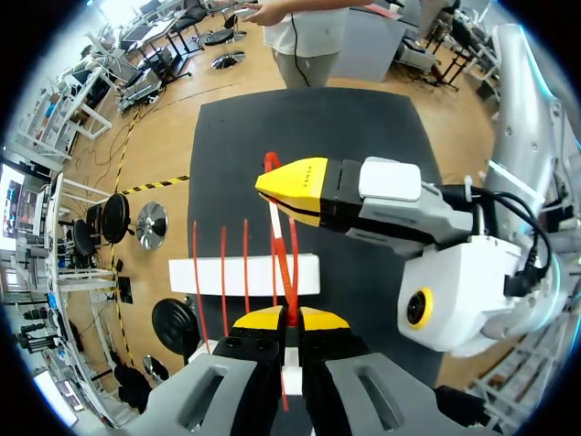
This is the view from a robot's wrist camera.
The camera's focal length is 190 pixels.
the white block at [234, 276] to the point at [297, 158] dist (millimeters):
298
